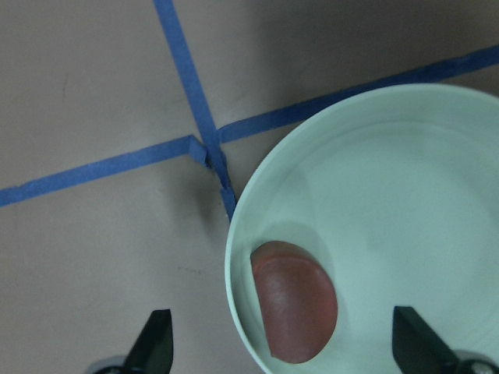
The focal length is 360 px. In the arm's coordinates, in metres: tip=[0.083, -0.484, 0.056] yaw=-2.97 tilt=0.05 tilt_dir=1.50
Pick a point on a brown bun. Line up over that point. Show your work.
Brown bun: pixel (295, 300)
Where the gripper would land: (277, 297)
Error right in the image ≈ 0.010 m
Error up in the image ≈ -0.003 m
Image right, in the arm's axes = (cos(yaw), sin(yaw)) = (cos(-2.97), sin(-2.97)) = (-0.985, -0.171)
Image up, in the arm's axes = (-sin(yaw), cos(yaw)) = (0.171, -0.985)
Move = error right × image right + error up × image up = 0.010 × (-0.985, -0.171) + (-0.003) × (0.171, -0.985) = (-0.010, 0.001) m
Target = tip + move = (0.083, -0.484) + (-0.010, 0.001) = (0.073, -0.483) m
Distance to move = √((-0.010)² + 0.001²) = 0.010 m
Already lined up (within 0.02 m)? 0.010 < 0.02, so yes
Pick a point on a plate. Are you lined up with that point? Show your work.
Plate: pixel (405, 178)
Where the gripper would land: (277, 297)
Error right in the image ≈ 0.076 m
Error up in the image ≈ 0.053 m
Image right, in the arm's axes = (cos(yaw), sin(yaw)) = (cos(-2.97), sin(-2.97)) = (-0.985, -0.171)
Image up, in the arm's axes = (-sin(yaw), cos(yaw)) = (0.171, -0.985)
Move = error right × image right + error up × image up = 0.076 × (-0.985, -0.171) + 0.053 × (0.171, -0.985) = (-0.066, -0.065) m
Target = tip + move = (0.083, -0.484) + (-0.066, -0.065) = (0.017, -0.549) m
Distance to move = √((-0.066)² + (-0.065)²) = 0.093 m
Lined up (within 0.02 m)? 0.093 ≥ 0.02, so no
